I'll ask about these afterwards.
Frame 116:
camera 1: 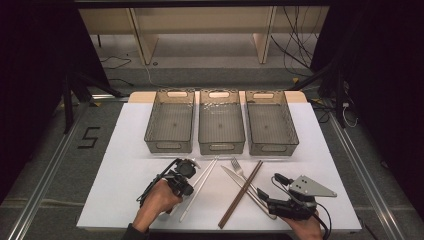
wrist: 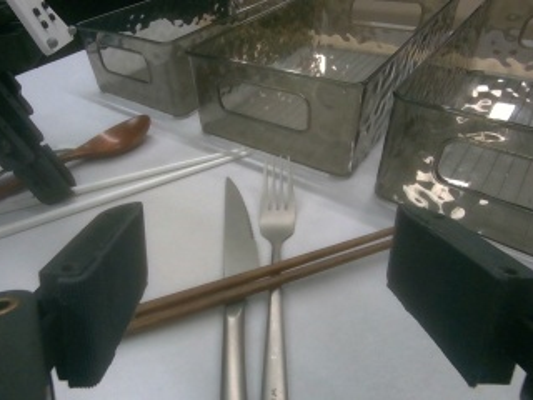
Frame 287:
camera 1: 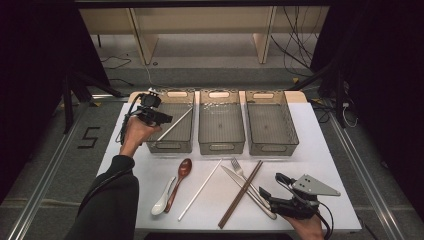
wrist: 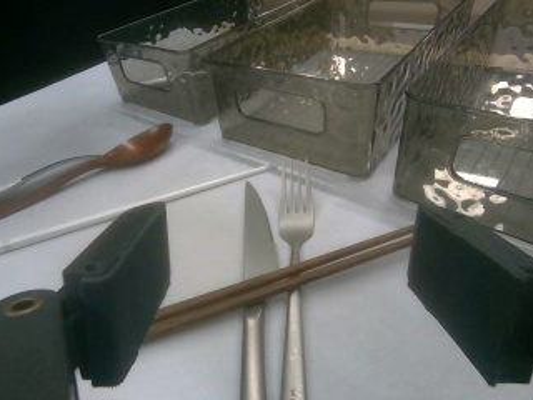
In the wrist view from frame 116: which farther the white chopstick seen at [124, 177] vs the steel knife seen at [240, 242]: the white chopstick
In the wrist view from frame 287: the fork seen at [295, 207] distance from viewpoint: 0.26m
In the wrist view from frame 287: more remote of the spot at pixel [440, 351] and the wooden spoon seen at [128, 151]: the wooden spoon seen at [128, 151]
